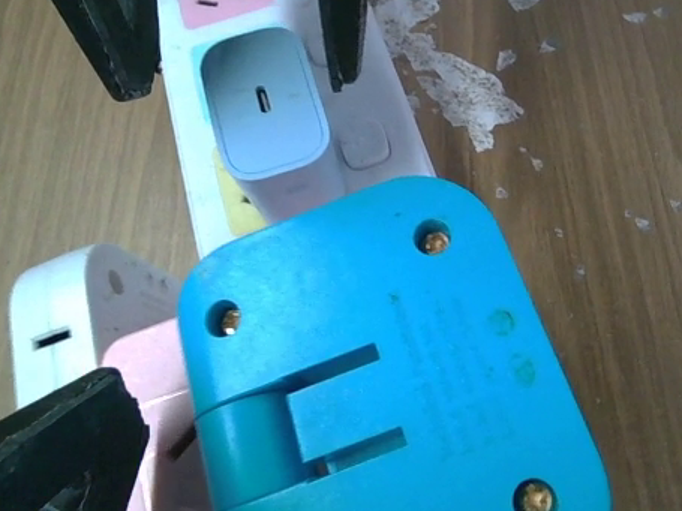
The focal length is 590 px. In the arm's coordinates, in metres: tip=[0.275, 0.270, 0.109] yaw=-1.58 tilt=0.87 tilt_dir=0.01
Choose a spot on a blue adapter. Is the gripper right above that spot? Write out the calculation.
Blue adapter: at (387, 409)
Where the gripper would land: (414, 400)
Gap right in the image ≈ -0.003 m
Gap up in the image ≈ -0.002 m
Image right, in the arm's axes = (cos(yaw), sin(yaw)) = (cos(-1.58), sin(-1.58)) = (-0.009, -1.000)
Image up, in the arm's axes = (-sin(yaw), cos(yaw)) = (1.000, -0.009)
Move = gap right × image right + gap up × image up = -0.003 × (-0.009, -1.000) + (-0.002) × (1.000, -0.009) = (-0.002, 0.003) m
Goal = tip + move = (0.275, 0.270) + (-0.002, 0.003) = (0.273, 0.273) m
Distance to move = √((-0.002)² + 0.003²) = 0.004 m
Lined up (within 0.02 m)? 0.004 < 0.02, so yes
